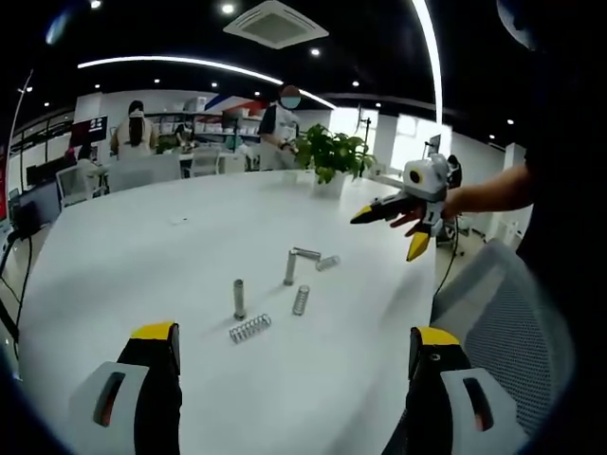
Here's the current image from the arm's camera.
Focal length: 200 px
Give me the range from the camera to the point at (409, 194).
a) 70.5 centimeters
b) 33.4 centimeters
b
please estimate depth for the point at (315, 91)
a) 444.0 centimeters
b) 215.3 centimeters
a
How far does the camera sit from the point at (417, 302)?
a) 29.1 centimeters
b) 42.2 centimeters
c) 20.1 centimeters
a
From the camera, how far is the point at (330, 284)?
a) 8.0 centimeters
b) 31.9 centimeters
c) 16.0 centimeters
b
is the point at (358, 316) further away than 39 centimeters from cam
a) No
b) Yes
a
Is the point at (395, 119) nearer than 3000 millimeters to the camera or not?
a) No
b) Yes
a
